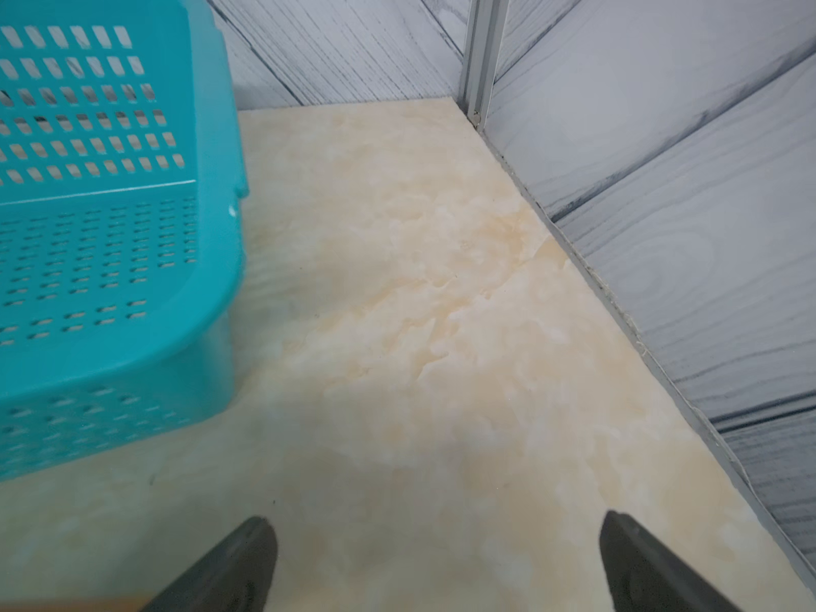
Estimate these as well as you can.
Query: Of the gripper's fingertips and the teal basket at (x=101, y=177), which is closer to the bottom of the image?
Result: the gripper's fingertips
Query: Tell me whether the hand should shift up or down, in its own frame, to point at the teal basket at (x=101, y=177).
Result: up
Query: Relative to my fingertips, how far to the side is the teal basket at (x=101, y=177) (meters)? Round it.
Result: left: 0.24 m
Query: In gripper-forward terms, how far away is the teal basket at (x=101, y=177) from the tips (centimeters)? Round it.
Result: 19 cm
